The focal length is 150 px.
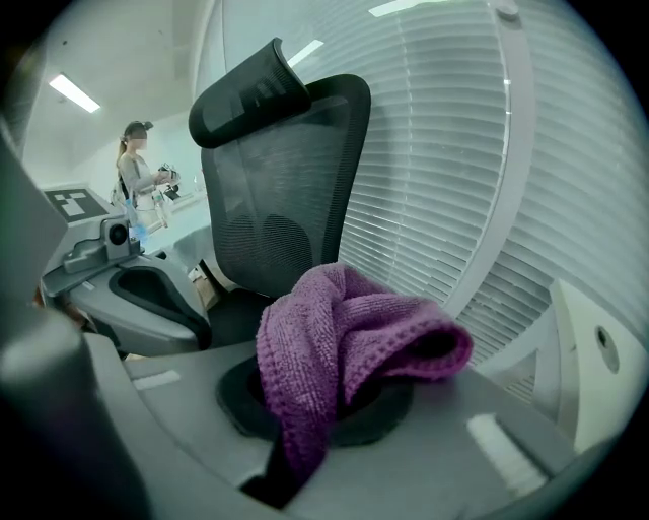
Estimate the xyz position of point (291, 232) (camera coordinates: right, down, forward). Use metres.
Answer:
(-0.072, -0.056, 0.337)

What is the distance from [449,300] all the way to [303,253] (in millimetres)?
332

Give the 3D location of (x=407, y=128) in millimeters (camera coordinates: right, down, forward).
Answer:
(144, -221, 198)

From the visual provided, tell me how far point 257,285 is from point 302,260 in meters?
0.223

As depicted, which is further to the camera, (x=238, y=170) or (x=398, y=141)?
(x=238, y=170)

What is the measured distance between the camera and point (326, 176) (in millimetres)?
262

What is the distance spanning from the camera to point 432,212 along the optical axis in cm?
24.1

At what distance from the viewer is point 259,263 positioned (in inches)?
16.38

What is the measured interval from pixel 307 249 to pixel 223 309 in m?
0.399

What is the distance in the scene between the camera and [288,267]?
14.89 inches

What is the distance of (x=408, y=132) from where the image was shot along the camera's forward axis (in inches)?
7.92

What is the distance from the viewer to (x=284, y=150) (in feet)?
0.898

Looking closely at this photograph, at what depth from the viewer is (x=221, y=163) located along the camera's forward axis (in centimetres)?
35.4

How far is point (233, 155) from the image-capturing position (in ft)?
1.079

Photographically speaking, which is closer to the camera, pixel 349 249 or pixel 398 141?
pixel 398 141

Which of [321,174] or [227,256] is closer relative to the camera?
[321,174]

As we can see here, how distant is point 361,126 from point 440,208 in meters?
0.195
